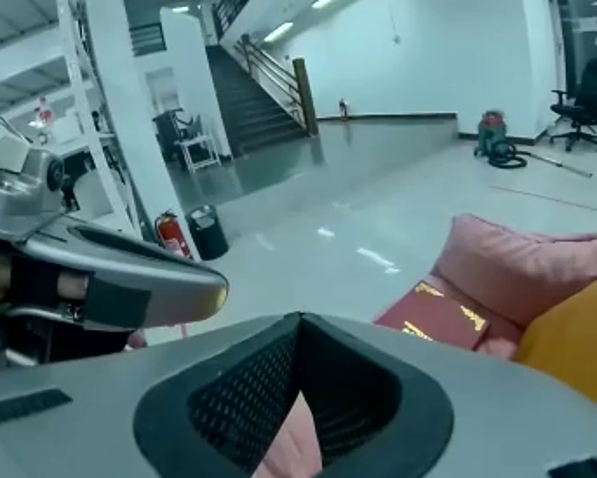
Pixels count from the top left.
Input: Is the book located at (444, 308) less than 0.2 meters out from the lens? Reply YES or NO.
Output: NO
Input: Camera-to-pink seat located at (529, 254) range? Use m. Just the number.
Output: 0.40
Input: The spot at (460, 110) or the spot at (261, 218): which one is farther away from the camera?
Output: spot at (460, 110)
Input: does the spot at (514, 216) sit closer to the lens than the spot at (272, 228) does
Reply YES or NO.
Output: YES
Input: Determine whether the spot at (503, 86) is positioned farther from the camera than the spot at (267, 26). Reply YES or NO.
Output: NO
